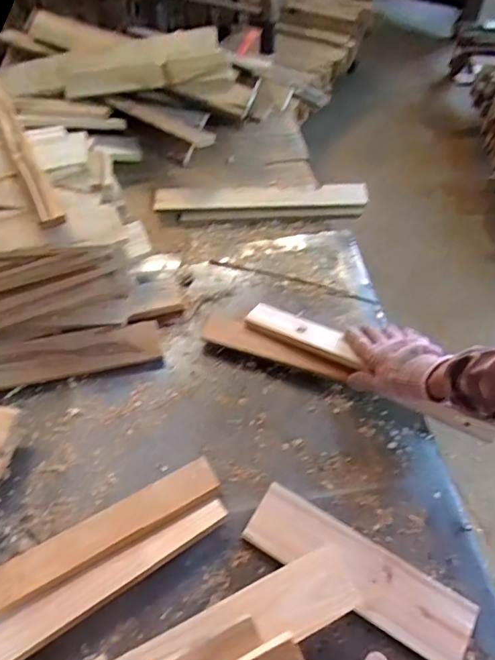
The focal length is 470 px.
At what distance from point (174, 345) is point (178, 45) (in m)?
0.61

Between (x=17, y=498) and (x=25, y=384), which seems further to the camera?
(x=25, y=384)

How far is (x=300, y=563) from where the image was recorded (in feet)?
1.68

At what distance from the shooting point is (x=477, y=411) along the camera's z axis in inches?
21.00

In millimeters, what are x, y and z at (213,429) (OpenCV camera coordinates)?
(-49, 146, 683)

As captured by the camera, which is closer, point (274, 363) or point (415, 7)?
point (274, 363)

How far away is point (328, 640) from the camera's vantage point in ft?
1.75

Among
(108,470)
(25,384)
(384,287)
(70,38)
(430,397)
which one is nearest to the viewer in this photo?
(430,397)

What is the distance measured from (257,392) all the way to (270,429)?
6.2 cm

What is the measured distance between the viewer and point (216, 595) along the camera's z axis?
0.56 meters

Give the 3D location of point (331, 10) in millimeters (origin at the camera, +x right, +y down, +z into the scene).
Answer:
(341, -1291, 1981)

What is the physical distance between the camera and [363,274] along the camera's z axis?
0.85m

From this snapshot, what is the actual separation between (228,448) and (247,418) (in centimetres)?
5.4

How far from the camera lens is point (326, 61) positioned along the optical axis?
2.12 meters

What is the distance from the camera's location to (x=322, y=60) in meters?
2.14

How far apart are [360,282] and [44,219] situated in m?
0.51

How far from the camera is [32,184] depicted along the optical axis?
0.70m

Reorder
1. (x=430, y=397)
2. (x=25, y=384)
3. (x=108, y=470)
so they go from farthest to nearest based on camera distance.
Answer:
(x=25, y=384), (x=108, y=470), (x=430, y=397)

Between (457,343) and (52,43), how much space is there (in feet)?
5.30

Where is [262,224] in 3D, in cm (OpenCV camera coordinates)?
(2.9, -20.1, 91.8)

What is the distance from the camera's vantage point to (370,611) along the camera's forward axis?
20.97 inches

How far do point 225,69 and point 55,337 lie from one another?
63.5 centimetres

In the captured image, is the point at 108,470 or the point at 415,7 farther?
the point at 415,7
